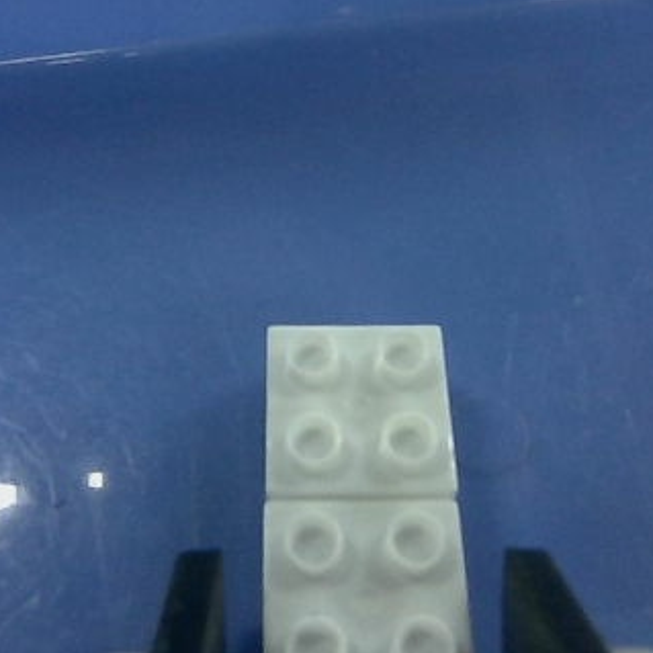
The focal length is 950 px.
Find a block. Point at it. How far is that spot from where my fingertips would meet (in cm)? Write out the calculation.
Where the fingertips would meet: at (362, 604), depth ≈ 16.0 cm
Block: at (359, 424), depth ≈ 16.7 cm
Forward = object depth - fingertip depth = 16.7 - 16.0 = 0.7 cm
Right of the fingertips ≈ 0.0 cm
Down from the fingertips ≈ -2.9 cm
Distance = √(forward² + right² + down²) = √(0.7² + 0.0² + (-2.9)²) = 3.0 cm
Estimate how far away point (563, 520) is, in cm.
17.6
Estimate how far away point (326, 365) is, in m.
0.17
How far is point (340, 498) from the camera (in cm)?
15.9
